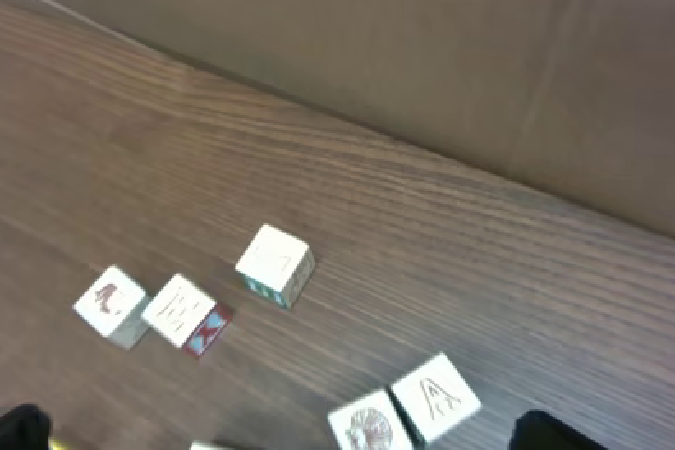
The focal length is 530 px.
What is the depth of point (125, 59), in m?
0.421
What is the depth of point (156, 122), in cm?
38.5
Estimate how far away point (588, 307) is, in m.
0.278
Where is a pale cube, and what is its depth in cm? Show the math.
Position in the image: (110, 306)
Opposite edges: (92, 285), (144, 332)
Size in pixels = √((144 - 92)² + (332 - 285)²) = 70 px
Real size ≈ 4.0 cm
Depth = focal length × real size / size in pixels = 530 × 4.0 / 70 = 30.3 cm
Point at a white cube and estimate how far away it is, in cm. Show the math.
Position in the image: (367, 422)
Opposite edges: (341, 447), (400, 419)
Size in pixels = √((400 - 341)² + (447 - 419)²) = 65 px
Real size ≈ 3.0 cm
Depth = focal length × real size / size in pixels = 530 × 3.0 / 65 = 24.5 cm
